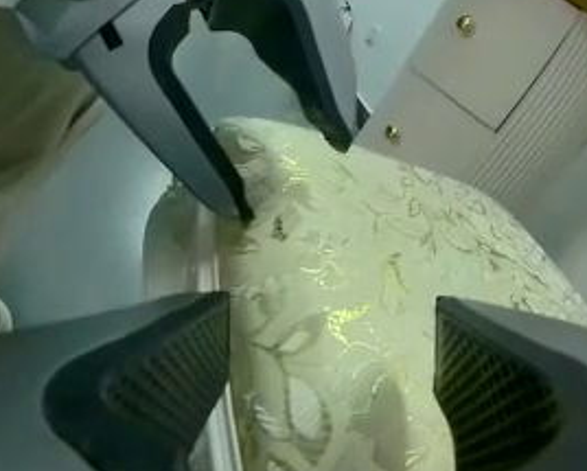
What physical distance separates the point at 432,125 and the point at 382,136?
4.14 inches

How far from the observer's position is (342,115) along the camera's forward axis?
0.483 ft

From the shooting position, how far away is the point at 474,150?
1.536 feet

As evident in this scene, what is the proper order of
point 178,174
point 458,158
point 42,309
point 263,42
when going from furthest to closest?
point 42,309 > point 458,158 > point 263,42 > point 178,174

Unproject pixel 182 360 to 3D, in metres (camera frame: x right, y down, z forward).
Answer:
(-0.027, 0.032, 0.083)

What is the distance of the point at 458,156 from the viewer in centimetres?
48.6

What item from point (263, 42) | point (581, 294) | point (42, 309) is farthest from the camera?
point (42, 309)

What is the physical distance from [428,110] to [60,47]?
0.53 m

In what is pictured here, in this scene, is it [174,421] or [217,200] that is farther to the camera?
[217,200]

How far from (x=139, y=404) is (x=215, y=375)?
0.118 feet

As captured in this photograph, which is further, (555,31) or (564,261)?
(564,261)

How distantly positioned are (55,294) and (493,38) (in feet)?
4.38

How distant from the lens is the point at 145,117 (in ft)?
0.40

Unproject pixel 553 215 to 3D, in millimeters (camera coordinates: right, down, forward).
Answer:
(700, -14, 755)

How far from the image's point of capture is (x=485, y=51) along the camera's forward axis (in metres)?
0.40

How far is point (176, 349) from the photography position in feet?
0.26

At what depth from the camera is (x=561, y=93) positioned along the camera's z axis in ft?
1.21

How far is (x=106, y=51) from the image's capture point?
4.22 inches

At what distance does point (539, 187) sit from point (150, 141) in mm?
615

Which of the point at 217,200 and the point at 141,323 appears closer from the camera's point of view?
the point at 141,323

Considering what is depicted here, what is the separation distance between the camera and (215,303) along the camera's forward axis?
0.10 meters

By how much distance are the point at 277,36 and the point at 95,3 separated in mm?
86

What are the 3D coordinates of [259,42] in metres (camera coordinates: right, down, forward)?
(-0.021, -0.104, 0.160)
